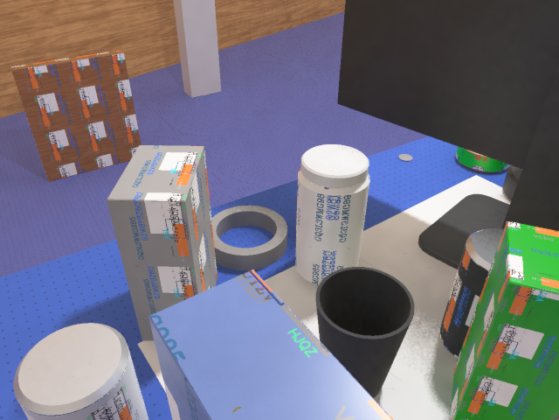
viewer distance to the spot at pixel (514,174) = 667 millimetres
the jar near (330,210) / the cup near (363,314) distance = 106 millimetres
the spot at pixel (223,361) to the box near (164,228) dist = 191 millimetres
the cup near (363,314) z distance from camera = 427 millimetres
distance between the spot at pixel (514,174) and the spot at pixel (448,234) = 165 millimetres
